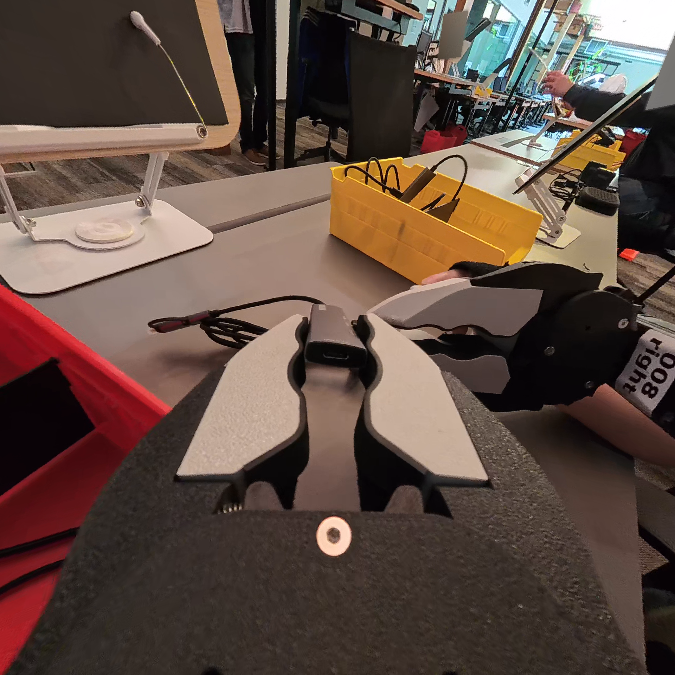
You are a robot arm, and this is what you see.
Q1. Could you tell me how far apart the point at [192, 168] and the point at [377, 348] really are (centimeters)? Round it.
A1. About 300 cm apart.

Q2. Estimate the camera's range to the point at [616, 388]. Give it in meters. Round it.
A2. Around 0.17 m.

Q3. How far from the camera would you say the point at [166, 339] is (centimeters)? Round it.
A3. I'd say 28 cm.

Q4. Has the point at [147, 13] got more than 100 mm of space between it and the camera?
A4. Yes

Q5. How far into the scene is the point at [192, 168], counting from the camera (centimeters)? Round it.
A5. 241 cm, roughly.

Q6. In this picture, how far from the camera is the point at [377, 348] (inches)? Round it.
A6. Looks like 4 in.

